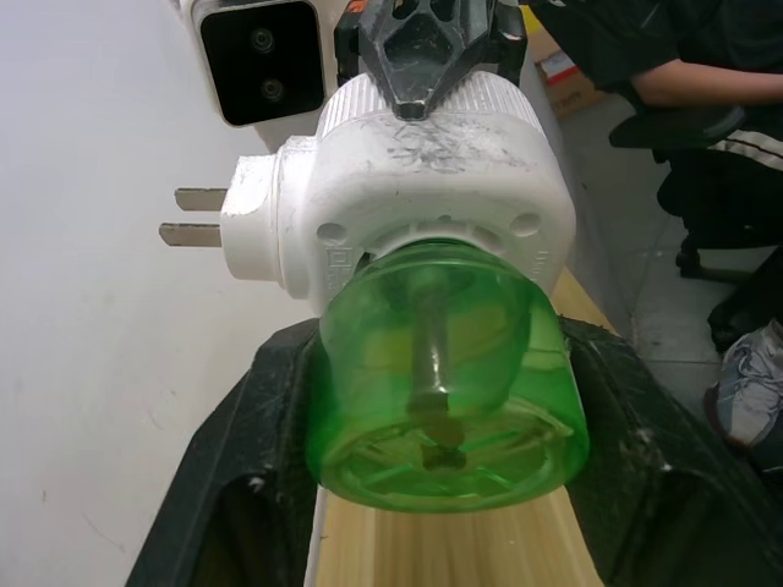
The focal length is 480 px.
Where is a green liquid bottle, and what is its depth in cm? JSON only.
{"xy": [447, 409], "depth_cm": 6.2}
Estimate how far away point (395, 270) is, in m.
0.07
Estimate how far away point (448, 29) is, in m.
0.10
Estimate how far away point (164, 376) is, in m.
0.34
